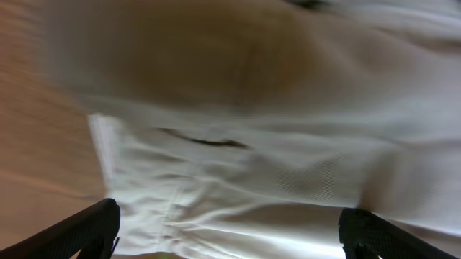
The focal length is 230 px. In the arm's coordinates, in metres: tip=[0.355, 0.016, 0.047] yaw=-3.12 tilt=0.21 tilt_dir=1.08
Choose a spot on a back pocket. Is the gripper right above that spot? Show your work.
Back pocket: at (209, 141)
Where the gripper would land: (239, 136)
Error right in the image: about -0.018 m
Error up in the image: about -0.006 m
Image right, in the arm's axes = (cos(yaw), sin(yaw)) = (cos(-3.12), sin(-3.12)) = (-1.000, -0.022)
Image up, in the arm's axes = (-sin(yaw), cos(yaw)) = (0.022, -1.000)
Move = error right * image right + error up * image up = -0.018 * (-1.000, -0.022) + (-0.006) * (0.022, -1.000) = (0.018, 0.006) m
Target = tip + move = (0.355, 0.016) + (0.018, 0.006) = (0.373, 0.022) m
Length of the move = sqrt(0.018^2 + 0.006^2) = 0.019 m
Lined up (within 0.02 m)? 0.019 < 0.02, so yes
